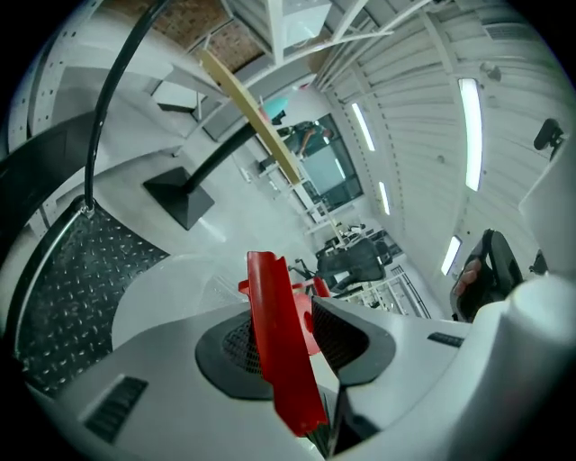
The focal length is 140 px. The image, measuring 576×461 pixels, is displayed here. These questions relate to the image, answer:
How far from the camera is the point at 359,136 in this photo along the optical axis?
3764 mm

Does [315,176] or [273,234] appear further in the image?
[315,176]

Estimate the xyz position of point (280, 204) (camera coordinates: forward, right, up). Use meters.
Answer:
(2.878, -0.248, 0.563)

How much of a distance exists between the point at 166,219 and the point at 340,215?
574.4cm

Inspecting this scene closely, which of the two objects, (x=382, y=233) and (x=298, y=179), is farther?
(x=382, y=233)

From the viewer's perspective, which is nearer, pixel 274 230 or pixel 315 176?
pixel 274 230

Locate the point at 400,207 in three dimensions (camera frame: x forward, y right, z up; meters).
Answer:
(3.737, 3.585, 0.772)

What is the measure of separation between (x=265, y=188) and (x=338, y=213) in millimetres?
4131

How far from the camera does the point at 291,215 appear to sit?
10.635ft

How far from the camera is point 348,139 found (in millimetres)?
4279

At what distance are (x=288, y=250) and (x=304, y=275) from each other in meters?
0.484

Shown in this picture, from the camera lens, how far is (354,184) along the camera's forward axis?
5.541 m

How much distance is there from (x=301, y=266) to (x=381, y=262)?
3.639ft

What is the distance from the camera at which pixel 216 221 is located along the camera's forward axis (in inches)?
40.92

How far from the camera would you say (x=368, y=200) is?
5795 mm

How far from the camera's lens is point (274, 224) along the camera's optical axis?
82.13 inches

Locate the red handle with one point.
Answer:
(270,306)

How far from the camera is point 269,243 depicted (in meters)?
1.671
